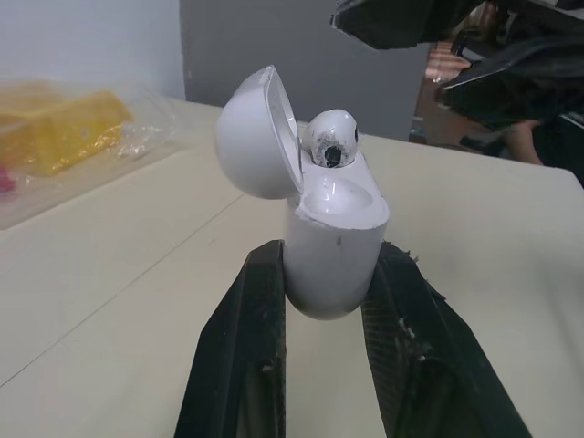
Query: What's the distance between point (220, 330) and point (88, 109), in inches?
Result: 19 inches.
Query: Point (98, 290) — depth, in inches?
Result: 11 inches.
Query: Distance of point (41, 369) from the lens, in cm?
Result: 21 centimeters.
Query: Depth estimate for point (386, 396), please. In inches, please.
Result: 3 inches.
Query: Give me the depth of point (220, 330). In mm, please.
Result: 63 millimeters.
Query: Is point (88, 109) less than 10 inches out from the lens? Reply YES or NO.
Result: NO.
